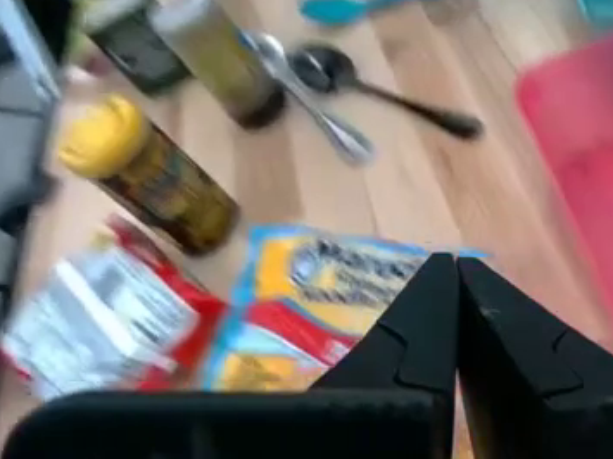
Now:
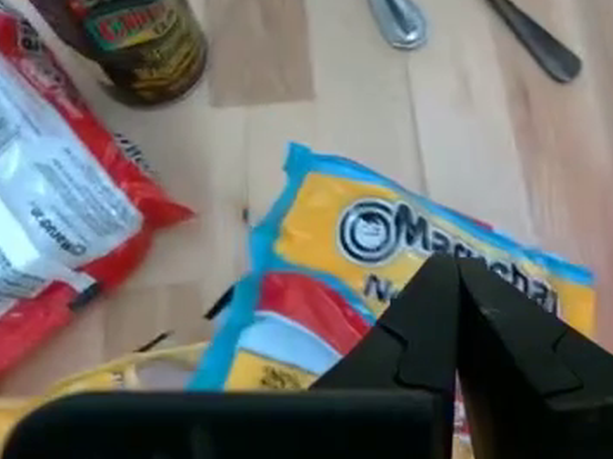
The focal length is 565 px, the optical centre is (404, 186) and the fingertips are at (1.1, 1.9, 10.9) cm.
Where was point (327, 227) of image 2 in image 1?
[279, 269]
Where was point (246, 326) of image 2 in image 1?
[234, 339]
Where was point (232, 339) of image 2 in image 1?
[224, 345]
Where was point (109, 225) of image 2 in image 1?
[176, 321]
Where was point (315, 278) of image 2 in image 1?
[275, 301]
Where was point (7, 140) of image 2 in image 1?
[121, 288]
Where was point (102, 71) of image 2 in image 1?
[170, 236]
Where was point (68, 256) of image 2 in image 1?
[155, 345]
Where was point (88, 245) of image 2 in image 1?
[166, 336]
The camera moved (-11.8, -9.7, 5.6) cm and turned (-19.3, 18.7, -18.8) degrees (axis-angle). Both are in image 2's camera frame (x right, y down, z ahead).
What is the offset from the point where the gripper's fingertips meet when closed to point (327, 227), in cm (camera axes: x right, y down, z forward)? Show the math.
Same point in image 1: (279, 269)
Lens distortion: small
Without the rotation = (279, 269) rotated by (19.3, -18.7, 18.8) degrees = (68, -11)
Disparity in x = 68 - 327 = -259 px
Pixels from centre = 68 - 404 = -336 px
Depth = (focal length * move right - pixels from centre * move ahead) / disparity = (565 * (-11.8) - (-336) * 5.6) / (-259) = (-6667 - (-1881.6)) / (-259) = -4785.4 / (-259) = 18.5 cm
Right of the camera = (x - centre x) * depth / focal length = (327 - 404) * 18.5 / 565 = -2.5 cm
Down from the camera = (y - centre y) * depth / focal length = (227 - 186) * 18.5 / 565 = 1.3 cm
From the fingertips = (right, down, depth) - fingertips = (-2.5, 1.3, 18.5) - (1.1, 1.9, 10.9) = (-3.6, -0.6, 7.6) cm
Would closing now pinch that exact spot? no
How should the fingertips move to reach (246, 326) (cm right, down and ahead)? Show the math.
Same point in image 1: (234, 339)
Lens distortion: small
Without the rotation = (234, 339) rotated by (19.3, -18.7, 18.8) degrees = (-7, 50)
Disparity in y = 50 - 326 = -276 px
Pixels from centre = 50 - 186 = -136 px
Depth = (focal length * move down - pixels from centre * move ahead) / disparity = (565 * (-9.7) - (-136) * 5.6) / (-276) = (-5480.5 - (-761.6)) / (-276) = -4718.9 / (-276) = 17.1 cm
Right of the camera = (x - centre x) * depth / focal length = (246 - 404) * 17.1 / 565 = -4.8 cm
Down from the camera = (y - centre y) * depth / focal length = (326 - 186) * 17.1 / 565 = 4.2 cm
From the fingertips = (right, down, depth) - fingertips = (-4.8, 4.2, 17.1) - (1.1, 1.9, 10.9) = (-5.9, 2.3, 6.2) cm
Would closing now pinch that exact spot? no
